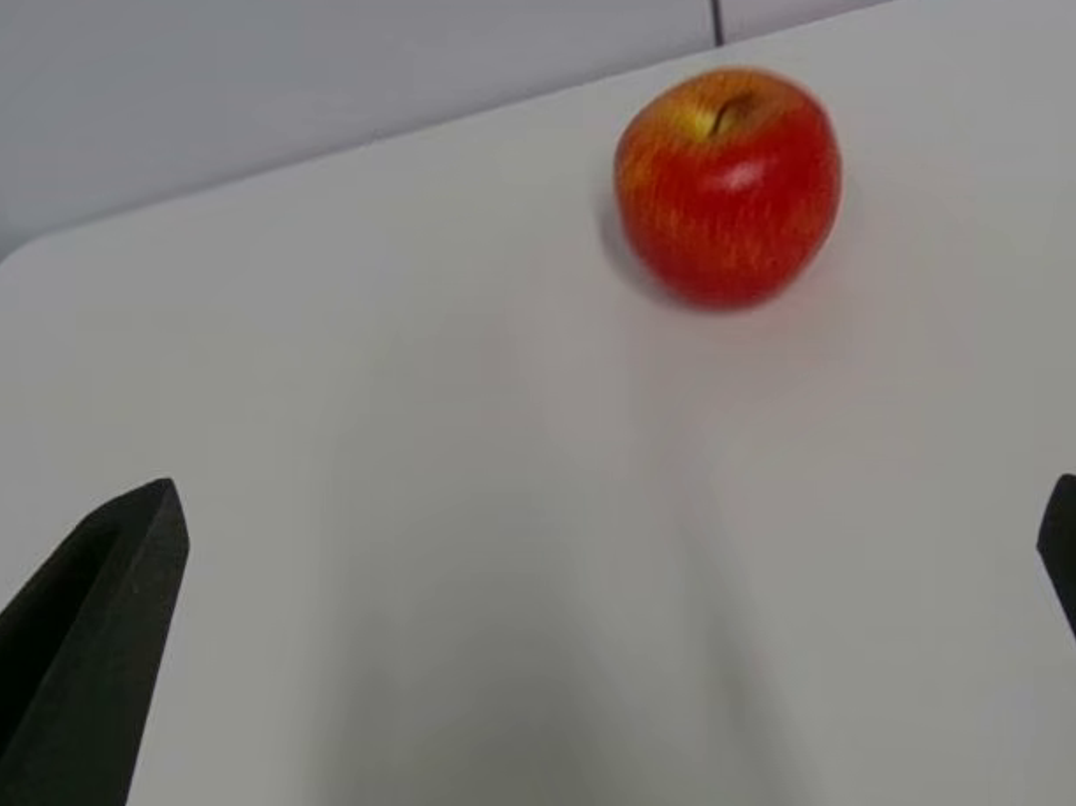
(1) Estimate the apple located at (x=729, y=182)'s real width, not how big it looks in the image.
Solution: Approx. 8 cm
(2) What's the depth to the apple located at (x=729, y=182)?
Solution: Approx. 38 cm
